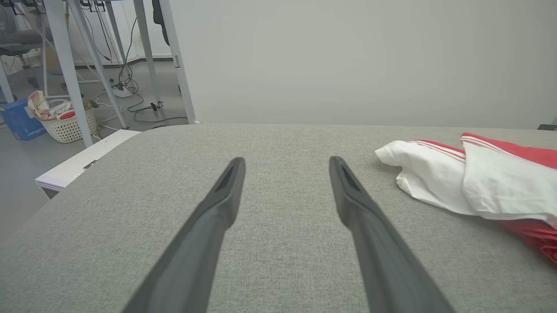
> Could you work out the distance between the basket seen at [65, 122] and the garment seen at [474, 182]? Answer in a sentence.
The basket seen at [65, 122] and the garment seen at [474, 182] are 151.9 cm apart.
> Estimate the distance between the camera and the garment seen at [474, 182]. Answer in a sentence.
The depth at the garment seen at [474, 182] is 21.9 cm.
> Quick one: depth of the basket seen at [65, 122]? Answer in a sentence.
From where the picture was taken, the basket seen at [65, 122] is about 102.5 cm away.
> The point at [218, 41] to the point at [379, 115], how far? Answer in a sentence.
The actual distance between the point at [218, 41] and the point at [379, 115] is close to 51.7 cm.
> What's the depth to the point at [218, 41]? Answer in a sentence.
The camera's distance to the point at [218, 41] comes out to 58.2 cm.
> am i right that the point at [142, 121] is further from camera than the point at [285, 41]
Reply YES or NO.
YES
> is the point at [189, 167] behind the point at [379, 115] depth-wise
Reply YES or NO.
NO
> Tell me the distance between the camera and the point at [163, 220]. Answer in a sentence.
The point at [163, 220] has a depth from the camera of 23.6 cm.
